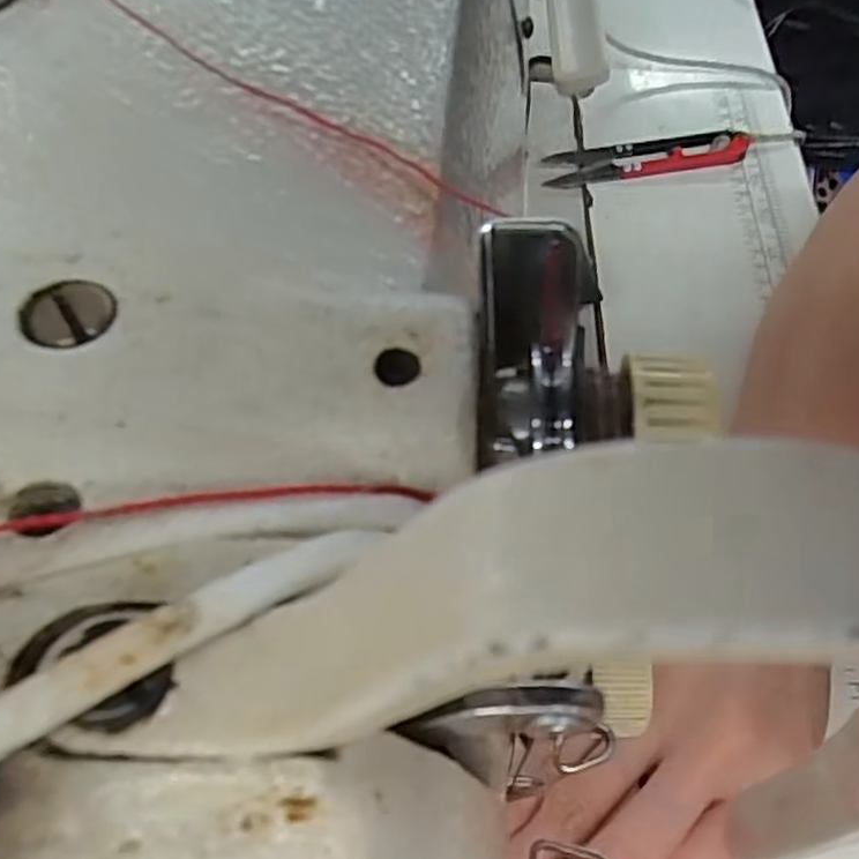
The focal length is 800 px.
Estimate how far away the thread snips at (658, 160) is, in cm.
39.7
